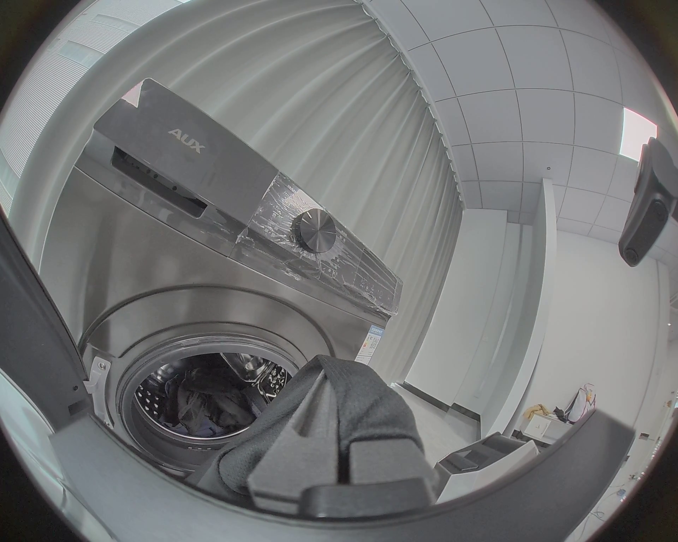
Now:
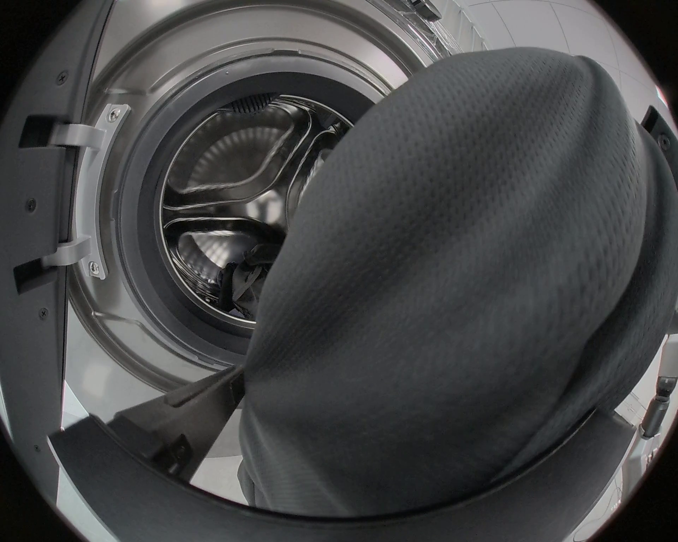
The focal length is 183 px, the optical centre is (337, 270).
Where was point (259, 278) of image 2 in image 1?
[196, 402]
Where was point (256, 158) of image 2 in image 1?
hidden
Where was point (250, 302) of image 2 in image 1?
[190, 421]
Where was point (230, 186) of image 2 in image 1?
hidden
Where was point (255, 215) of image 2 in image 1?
hidden
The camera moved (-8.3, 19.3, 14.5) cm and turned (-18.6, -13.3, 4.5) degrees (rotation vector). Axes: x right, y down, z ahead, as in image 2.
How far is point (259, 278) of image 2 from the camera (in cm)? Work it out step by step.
In image 1: (196, 402)
Lens distortion: too large to triangulate
Estimated depth ≈ 30.9 cm
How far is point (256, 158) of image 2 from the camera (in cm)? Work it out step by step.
In image 1: hidden, so can't triangulate
Estimated depth ≈ 32.7 cm
